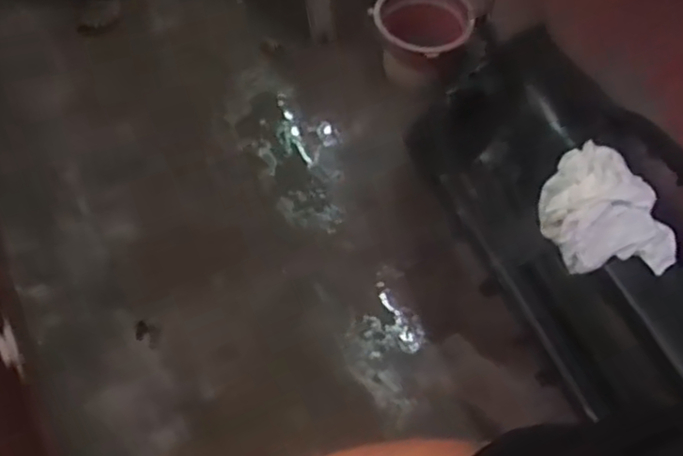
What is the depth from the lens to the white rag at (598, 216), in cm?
132.8
